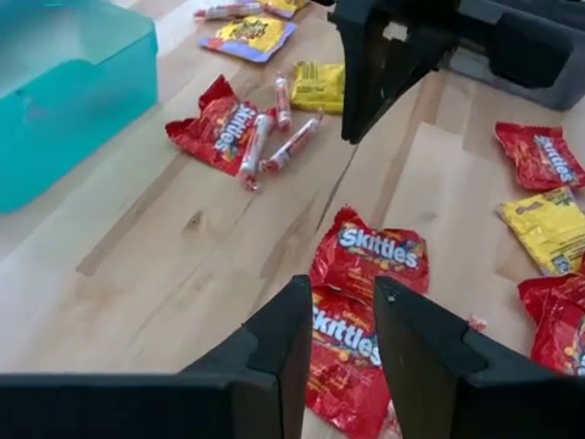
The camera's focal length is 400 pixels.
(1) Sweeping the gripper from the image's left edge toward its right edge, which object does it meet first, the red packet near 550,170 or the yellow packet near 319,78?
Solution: the yellow packet
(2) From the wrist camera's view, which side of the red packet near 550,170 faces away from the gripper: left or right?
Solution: right
